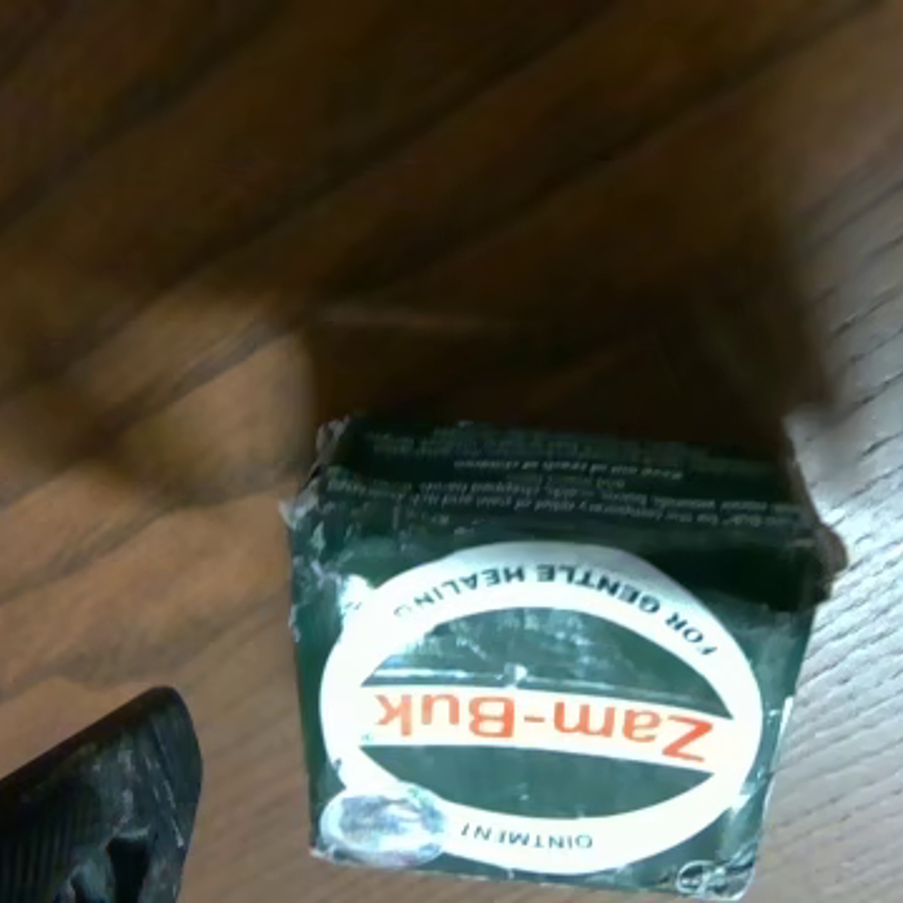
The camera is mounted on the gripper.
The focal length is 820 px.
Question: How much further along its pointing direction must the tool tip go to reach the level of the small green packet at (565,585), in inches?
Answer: It's 0.3 in.

